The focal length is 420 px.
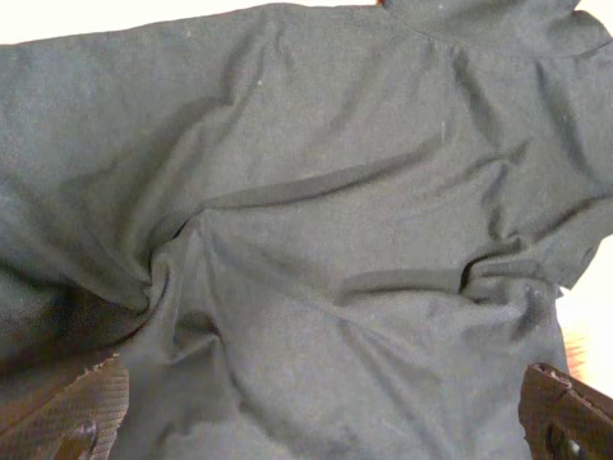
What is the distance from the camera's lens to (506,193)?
0.32 meters

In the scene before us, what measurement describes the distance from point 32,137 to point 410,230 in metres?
0.25

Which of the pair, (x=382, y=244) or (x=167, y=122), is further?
(x=382, y=244)

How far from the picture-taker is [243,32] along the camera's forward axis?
0.27m

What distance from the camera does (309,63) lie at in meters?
0.28

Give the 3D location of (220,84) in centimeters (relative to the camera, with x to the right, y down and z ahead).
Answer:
(-5.5, -9.3, 26.8)

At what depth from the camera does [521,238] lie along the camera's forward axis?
331 mm

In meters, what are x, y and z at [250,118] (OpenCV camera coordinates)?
(-0.036, -0.073, 0.274)

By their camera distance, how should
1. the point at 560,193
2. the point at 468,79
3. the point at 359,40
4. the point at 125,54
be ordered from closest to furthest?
the point at 125,54
the point at 359,40
the point at 468,79
the point at 560,193

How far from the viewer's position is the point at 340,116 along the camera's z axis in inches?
11.32

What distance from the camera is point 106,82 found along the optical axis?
25.3 centimetres

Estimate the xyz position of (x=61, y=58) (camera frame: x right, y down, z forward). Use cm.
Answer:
(-14.2, -10.0, 24.6)

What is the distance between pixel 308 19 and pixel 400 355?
0.25m

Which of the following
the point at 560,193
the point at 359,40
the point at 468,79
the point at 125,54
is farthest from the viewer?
the point at 560,193

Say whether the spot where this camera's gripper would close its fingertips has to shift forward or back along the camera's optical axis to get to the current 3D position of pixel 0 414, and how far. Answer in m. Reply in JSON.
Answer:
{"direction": "back", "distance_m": 0.028}

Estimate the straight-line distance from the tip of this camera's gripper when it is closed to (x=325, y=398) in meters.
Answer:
0.22

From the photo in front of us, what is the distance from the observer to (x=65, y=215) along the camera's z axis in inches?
9.96

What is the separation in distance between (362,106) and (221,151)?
102 mm

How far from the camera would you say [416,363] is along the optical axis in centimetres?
31.7

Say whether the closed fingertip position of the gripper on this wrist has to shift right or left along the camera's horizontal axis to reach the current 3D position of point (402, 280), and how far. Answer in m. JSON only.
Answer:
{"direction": "right", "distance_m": 0.069}

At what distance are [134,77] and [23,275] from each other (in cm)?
13.5

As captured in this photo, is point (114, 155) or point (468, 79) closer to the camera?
point (114, 155)

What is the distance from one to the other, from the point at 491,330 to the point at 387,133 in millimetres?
180

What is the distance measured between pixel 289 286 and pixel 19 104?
194 millimetres

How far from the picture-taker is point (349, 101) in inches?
11.34

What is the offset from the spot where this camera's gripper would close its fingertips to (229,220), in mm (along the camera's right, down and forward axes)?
(-54, -40, 180)

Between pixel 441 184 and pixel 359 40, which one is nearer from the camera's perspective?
pixel 359 40
